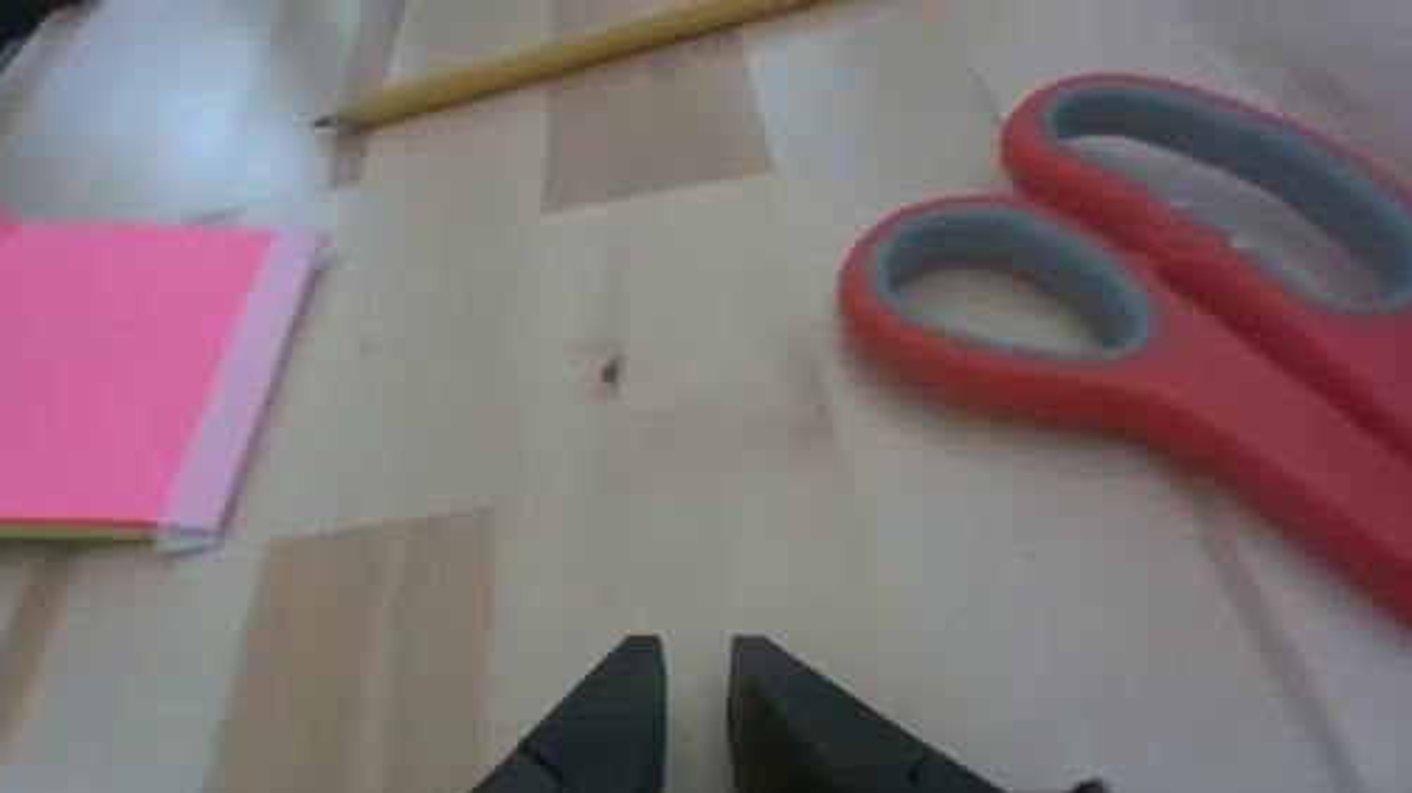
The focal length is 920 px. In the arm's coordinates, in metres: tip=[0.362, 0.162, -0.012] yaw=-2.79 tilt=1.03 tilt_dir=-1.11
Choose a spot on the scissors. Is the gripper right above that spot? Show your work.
Scissors: at (1323, 397)
Spot straight below the gripper: (706, 689)
Offset right in the image ≈ 0.081 m
Offset up in the image ≈ 0.030 m
Image right, in the arm's axes = (cos(yaw), sin(yaw)) = (cos(-2.79), sin(-2.79)) = (-0.939, -0.344)
Image up, in the arm's axes = (-sin(yaw), cos(yaw)) = (0.344, -0.939)
Move = offset right · image right + offset up · image up = 0.081 · (-0.939, -0.344) + 0.030 · (0.344, -0.939) = (-0.066, -0.056) m
Goal = tip + move = (0.362, 0.162) + (-0.066, -0.056) = (0.296, 0.106) m
Length of the move = √((-0.066)² + (-0.056)²) = 0.087 m
Lined up (within 0.02 m)? 0.087 ≥ 0.02, so no
